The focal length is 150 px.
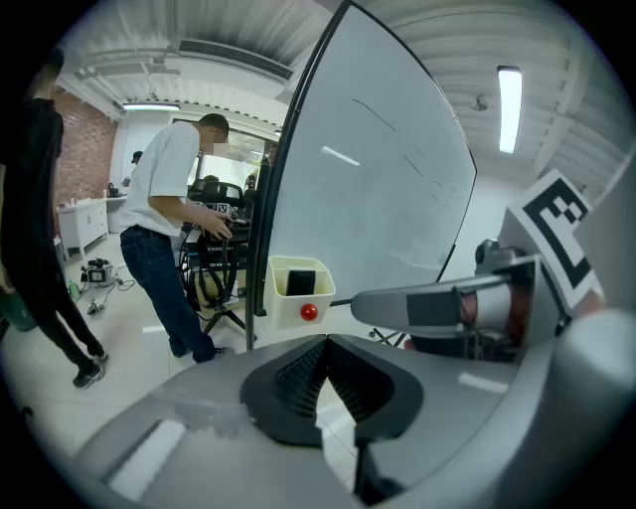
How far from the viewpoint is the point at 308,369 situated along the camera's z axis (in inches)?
3.01

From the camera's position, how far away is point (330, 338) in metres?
0.10

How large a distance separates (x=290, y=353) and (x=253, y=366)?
22 millimetres

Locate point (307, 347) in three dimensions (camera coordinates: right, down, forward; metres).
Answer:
(-0.008, 0.055, 0.082)

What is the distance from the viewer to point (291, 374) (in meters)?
0.06

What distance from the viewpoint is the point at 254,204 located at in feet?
0.77

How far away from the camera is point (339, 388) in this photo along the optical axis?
0.274ft

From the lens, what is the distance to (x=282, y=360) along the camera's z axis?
0.06 m

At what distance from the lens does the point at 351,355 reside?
0.07 meters

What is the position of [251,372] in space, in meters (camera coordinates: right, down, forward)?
(-0.029, 0.050, 0.051)

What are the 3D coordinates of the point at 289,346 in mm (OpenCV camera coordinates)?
(-19, 55, 82)

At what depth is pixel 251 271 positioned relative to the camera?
276mm

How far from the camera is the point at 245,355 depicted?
0.07 metres
